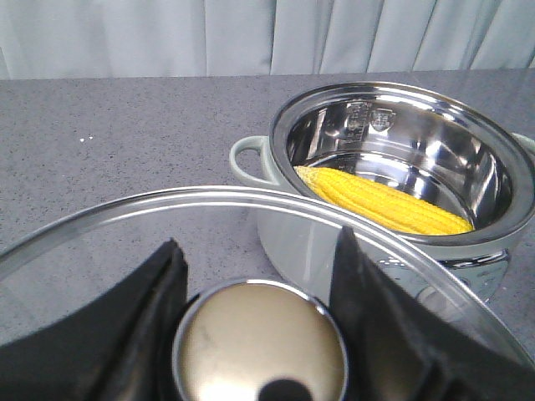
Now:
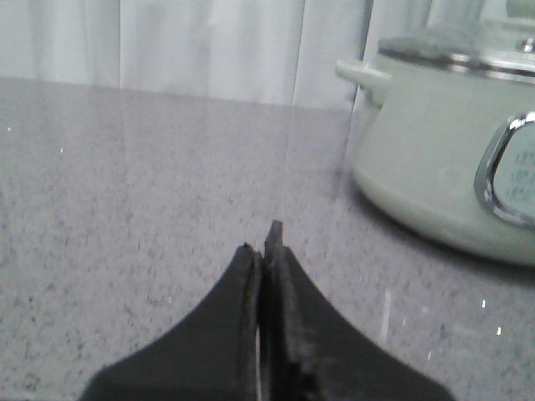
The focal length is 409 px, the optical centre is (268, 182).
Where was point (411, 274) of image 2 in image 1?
hidden
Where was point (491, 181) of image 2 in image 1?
hidden
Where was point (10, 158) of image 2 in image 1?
out of view
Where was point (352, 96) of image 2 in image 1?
[268, 59]
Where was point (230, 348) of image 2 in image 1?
on the gripper
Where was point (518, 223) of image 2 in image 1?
hidden
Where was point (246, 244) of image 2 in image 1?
hidden
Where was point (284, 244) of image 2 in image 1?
hidden
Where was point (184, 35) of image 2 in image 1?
[69, 16]
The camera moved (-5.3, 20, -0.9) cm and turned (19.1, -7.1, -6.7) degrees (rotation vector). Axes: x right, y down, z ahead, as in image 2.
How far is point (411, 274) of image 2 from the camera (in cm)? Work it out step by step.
In image 1: hidden, so can't triangulate
Depth by eye ≈ 28.6 cm
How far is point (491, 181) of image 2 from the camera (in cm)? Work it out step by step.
In image 1: hidden, so can't triangulate
Depth by eye ≈ 27.3 cm
